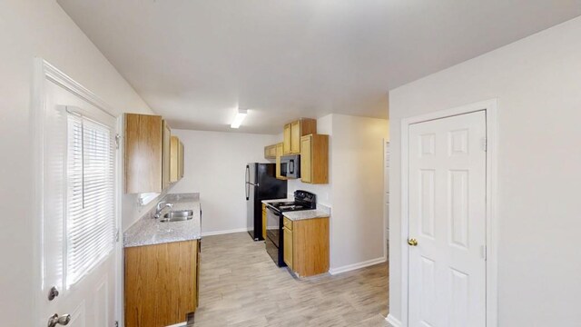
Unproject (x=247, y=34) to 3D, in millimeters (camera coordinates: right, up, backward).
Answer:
(-265, 794, -1328)

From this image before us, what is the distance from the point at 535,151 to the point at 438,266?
1122mm

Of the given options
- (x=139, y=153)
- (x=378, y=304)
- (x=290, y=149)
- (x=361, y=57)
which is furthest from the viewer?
(x=290, y=149)

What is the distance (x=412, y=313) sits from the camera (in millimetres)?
2074

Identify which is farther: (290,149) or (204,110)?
(290,149)

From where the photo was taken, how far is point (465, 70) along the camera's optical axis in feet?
5.52

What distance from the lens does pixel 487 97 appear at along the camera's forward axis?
1548 mm

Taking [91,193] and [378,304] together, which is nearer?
[91,193]

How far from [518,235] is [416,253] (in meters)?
0.81

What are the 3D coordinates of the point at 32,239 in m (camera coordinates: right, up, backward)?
(-1.10, -0.32, -0.93)

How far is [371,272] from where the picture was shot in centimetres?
336

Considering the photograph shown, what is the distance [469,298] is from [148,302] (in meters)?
2.77

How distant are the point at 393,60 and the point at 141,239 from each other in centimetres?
273

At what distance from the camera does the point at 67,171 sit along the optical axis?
1.17 metres

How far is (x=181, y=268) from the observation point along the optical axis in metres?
2.18

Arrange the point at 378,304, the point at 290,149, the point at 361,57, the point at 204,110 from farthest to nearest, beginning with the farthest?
the point at 290,149
the point at 204,110
the point at 378,304
the point at 361,57

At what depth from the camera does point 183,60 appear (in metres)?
1.66

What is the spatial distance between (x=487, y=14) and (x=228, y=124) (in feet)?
12.8

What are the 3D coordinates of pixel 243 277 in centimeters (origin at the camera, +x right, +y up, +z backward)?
(-69, -169, -321)

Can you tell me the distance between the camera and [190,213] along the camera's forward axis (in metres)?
3.43

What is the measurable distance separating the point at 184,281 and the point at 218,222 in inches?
122

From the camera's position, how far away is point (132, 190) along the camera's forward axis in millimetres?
1991

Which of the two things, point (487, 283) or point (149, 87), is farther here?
point (149, 87)
